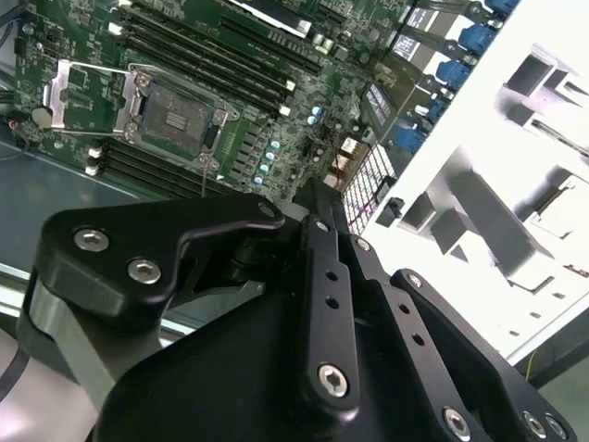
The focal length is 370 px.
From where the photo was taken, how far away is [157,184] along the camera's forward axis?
0.37m

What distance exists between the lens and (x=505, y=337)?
50.7 centimetres

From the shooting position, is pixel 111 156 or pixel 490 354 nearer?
pixel 490 354

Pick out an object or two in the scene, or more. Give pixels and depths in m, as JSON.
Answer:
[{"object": "socket", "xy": [181, 114], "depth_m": 0.333}]

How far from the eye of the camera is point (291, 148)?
1.149 feet

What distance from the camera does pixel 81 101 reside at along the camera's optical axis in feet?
1.09

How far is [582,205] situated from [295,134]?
30.1 centimetres

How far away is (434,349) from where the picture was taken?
8.2 cm

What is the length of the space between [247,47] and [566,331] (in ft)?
6.46

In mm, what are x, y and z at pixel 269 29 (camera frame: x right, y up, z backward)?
(-21, 155, -294)

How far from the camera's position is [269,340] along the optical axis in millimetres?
75

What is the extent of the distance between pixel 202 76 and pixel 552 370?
218.0cm

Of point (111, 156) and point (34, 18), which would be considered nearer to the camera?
point (34, 18)

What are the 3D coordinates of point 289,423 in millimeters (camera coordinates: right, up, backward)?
(-1, -34, -61)

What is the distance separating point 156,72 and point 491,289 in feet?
1.48

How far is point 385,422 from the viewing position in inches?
2.65

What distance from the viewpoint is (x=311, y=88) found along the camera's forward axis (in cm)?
32.0

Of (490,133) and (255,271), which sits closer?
(255,271)
